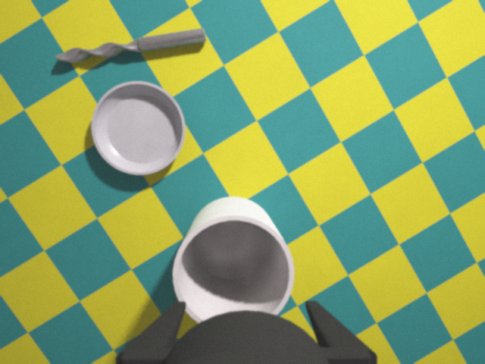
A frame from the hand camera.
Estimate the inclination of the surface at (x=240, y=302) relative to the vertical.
0°
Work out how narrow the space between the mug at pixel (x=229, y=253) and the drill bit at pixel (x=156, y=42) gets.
0.125 meters
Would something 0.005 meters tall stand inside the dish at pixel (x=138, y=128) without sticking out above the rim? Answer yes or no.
yes
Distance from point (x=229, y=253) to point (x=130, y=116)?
0.138 meters
